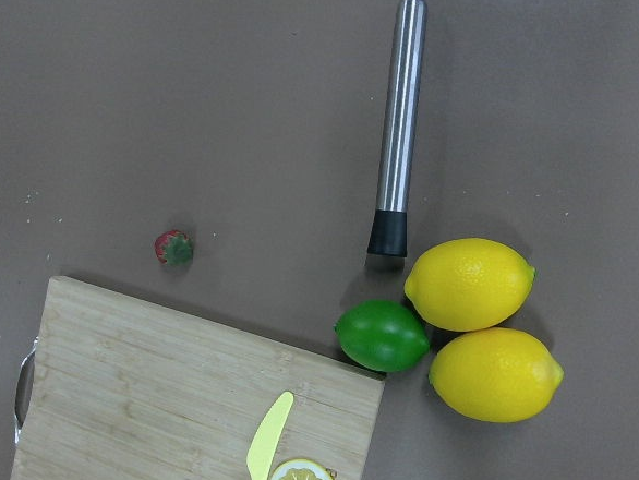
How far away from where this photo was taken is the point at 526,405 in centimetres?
33.6

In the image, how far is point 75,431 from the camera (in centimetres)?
47.5

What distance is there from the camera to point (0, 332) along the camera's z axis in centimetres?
51.9

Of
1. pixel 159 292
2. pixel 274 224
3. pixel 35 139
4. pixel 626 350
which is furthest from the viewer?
pixel 35 139

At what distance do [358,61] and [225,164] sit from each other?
0.147 m

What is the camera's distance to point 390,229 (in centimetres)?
39.2

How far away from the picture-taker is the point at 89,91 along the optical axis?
49.1cm

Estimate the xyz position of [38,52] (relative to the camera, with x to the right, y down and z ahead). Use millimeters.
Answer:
(-282, -188, 507)

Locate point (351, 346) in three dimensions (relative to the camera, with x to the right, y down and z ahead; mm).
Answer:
(24, 81, 382)

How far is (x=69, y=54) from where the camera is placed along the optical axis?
49.8cm

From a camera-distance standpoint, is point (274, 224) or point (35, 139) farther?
point (35, 139)

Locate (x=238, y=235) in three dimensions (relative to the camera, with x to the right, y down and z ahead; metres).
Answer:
(-0.073, -0.004, 0.452)

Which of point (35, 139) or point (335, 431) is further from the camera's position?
point (35, 139)

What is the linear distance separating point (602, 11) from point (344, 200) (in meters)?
0.243

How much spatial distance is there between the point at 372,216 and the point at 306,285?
0.268ft

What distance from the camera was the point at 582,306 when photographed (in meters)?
0.380

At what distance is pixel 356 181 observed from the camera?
424mm

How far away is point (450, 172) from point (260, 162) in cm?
16.4

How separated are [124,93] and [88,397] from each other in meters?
0.288

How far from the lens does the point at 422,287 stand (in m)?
0.359

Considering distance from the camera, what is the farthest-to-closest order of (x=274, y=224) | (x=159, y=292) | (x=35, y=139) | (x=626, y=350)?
(x=35, y=139) > (x=159, y=292) > (x=274, y=224) > (x=626, y=350)

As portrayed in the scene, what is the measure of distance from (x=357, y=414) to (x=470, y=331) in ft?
0.388

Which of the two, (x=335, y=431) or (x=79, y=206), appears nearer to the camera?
(x=335, y=431)
